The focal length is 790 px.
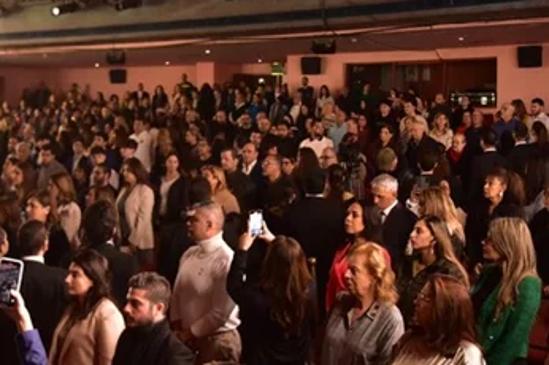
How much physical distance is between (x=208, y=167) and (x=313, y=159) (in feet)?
2.73

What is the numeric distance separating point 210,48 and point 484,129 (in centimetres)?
812

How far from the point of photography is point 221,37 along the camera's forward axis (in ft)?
44.1

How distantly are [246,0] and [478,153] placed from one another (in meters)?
6.37

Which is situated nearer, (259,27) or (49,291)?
(49,291)

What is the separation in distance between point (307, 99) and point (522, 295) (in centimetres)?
959

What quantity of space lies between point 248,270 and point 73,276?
0.77m

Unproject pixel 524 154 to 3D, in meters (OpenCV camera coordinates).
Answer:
(2.25, -0.25, 7.12)

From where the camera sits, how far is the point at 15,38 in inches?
604

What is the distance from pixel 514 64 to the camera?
1395 cm

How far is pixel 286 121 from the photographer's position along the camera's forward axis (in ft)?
37.0

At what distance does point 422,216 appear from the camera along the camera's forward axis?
420 cm

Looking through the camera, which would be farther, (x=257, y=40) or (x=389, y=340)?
(x=257, y=40)

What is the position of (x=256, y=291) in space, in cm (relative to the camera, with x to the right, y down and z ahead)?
(-8, 46, 336)

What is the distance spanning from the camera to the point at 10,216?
17.4 ft

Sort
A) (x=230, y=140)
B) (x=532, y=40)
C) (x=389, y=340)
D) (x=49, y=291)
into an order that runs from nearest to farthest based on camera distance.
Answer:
(x=389, y=340), (x=49, y=291), (x=230, y=140), (x=532, y=40)

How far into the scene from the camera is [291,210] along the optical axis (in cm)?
522

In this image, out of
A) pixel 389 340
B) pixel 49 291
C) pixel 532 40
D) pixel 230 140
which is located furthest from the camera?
pixel 532 40

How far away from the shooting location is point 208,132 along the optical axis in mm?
11957

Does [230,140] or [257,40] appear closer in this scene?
[230,140]

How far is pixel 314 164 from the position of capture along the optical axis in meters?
5.98

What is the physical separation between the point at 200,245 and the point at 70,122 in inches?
329

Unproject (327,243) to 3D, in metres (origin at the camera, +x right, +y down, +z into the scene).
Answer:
(0.34, 0.39, 5.14)
